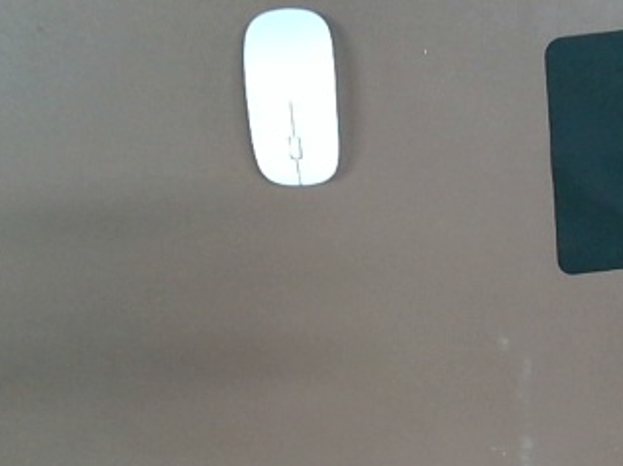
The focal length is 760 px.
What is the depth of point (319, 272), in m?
0.548
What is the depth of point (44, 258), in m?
0.542
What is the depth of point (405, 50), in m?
0.496
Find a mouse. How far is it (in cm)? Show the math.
Location: (287, 50)
Opposite edges: (285, 8), (296, 184)
Size in the image = √((296 - 285)² + (184 - 8)²) = 176 px
Real size ≈ 11.3 cm
Depth = focal length × real size / size in the image = 760 × 11.3 / 176 = 48.8 cm
